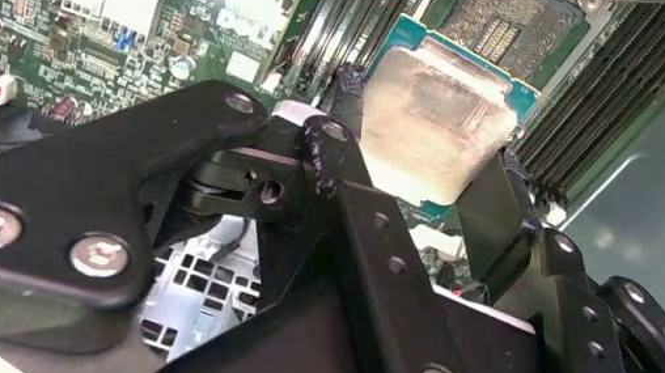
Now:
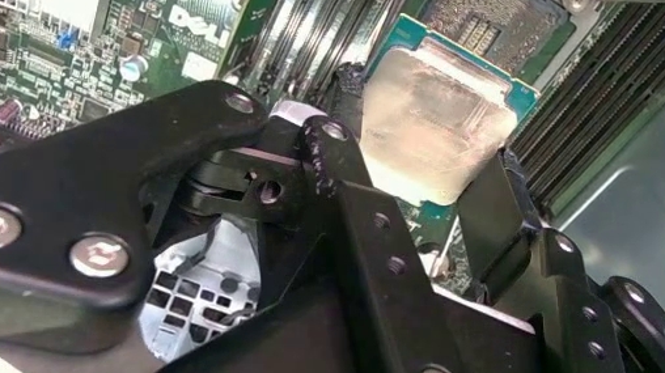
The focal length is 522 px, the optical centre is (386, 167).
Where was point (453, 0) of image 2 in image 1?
[478, 2]
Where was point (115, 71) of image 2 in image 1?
[165, 70]
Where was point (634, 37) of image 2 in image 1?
[643, 34]
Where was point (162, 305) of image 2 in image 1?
[201, 290]
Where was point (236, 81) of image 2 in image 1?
[277, 78]
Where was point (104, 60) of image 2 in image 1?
[154, 60]
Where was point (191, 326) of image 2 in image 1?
[231, 308]
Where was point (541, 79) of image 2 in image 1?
[557, 74]
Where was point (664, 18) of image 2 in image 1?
out of view
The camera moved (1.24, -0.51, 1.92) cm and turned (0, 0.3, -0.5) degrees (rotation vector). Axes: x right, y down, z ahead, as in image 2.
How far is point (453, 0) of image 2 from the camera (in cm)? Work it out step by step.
Same point in image 1: (478, 2)
Lens distortion: small
With the camera's turn undone = (478, 2) rotated by (0, -0.3, 0.5) degrees = (477, 3)
Parallax in x = 477 − 453 = 24 px
Pixels from centre = 477 − 386 = 91 px
Depth = (focal length × move right − pixels from centre × move ahead) ÷ parallax = (522 × 1.24 − 91 × 1.92) ÷ 24 = (647.28 − 174.72) ÷ 24 = 472.56 ÷ 24 = 19.7 cm
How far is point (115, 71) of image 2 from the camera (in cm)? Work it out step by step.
Same point in image 1: (165, 70)
Lens distortion: small
With the camera's turn undone = (165, 70) rotated by (0, -0.3, 0.5) degrees = (163, 68)
Parallax in x = 163 − 115 = 48 px
Pixels from centre = 163 − 386 = -223 px
Depth = (focal length × move right − pixels from centre × move ahead) ÷ parallax = (522 × 1.24 − (-223) × 1.92) ÷ 48 = (647.28 − (-428.16)) ÷ 48 = 1075.44 ÷ 48 = 22.4 cm
